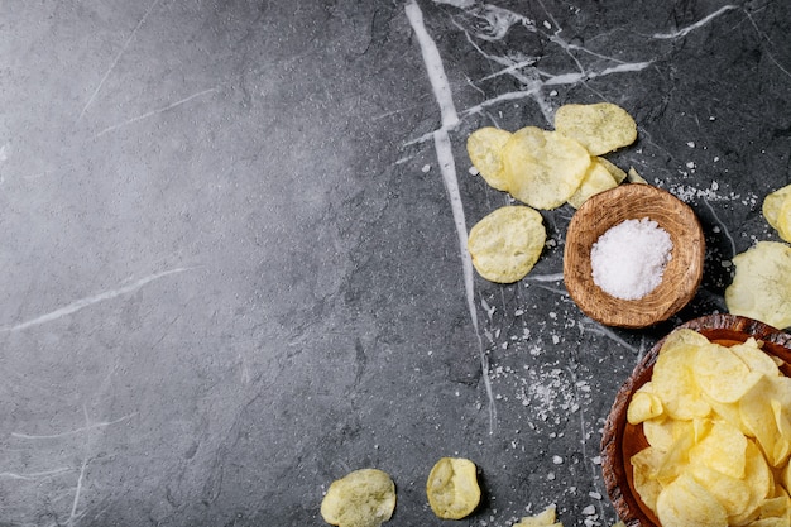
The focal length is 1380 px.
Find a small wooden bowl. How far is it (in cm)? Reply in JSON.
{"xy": [674, 271], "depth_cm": 90.1}
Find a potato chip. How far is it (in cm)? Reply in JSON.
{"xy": [597, 127], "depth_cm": 95.0}
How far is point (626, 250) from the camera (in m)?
0.905
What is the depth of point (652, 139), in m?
0.954
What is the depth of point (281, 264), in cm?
97.3
